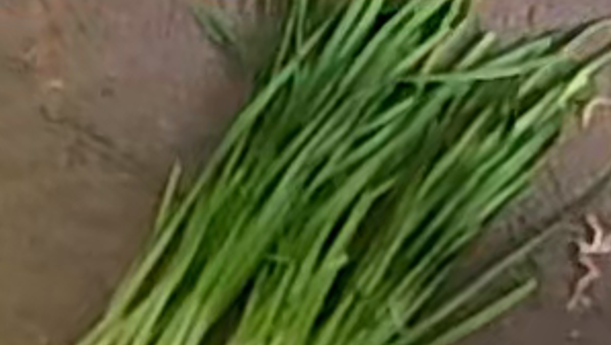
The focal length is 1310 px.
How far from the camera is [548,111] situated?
0.90 metres

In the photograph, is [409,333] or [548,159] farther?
[548,159]

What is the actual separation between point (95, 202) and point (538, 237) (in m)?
0.28

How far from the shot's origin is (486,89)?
0.90m

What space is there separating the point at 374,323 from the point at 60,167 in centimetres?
22.4

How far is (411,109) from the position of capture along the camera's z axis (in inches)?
34.50

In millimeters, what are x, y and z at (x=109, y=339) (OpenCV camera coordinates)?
(-116, 99, 773)

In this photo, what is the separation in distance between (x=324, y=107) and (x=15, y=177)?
208 mm

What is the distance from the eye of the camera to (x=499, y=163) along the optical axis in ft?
2.85

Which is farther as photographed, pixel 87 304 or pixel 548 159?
pixel 548 159

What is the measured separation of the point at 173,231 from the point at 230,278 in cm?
6.1

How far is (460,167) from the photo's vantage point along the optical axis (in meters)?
0.85

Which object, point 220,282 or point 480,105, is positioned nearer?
point 220,282

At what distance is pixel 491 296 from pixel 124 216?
0.24 m

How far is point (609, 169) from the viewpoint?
0.89m

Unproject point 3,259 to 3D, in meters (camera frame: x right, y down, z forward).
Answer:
(-0.186, 0.054, 0.793)

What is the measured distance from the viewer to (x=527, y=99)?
902 millimetres

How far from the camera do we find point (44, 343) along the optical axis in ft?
2.56

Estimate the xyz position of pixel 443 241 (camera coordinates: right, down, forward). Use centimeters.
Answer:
(8.6, 4.3, 82.3)

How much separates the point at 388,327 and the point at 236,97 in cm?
19.7

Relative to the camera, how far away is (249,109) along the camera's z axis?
871mm
